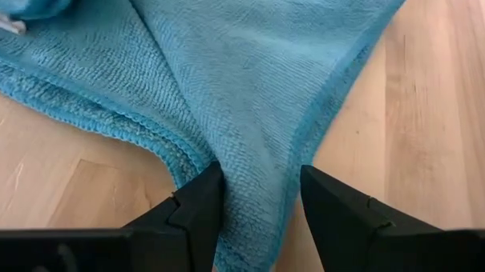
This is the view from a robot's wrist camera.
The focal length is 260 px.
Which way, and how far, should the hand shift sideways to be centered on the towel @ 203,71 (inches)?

1.0 inches left

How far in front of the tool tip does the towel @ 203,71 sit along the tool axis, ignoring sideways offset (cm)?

approximately 1.5 centimeters

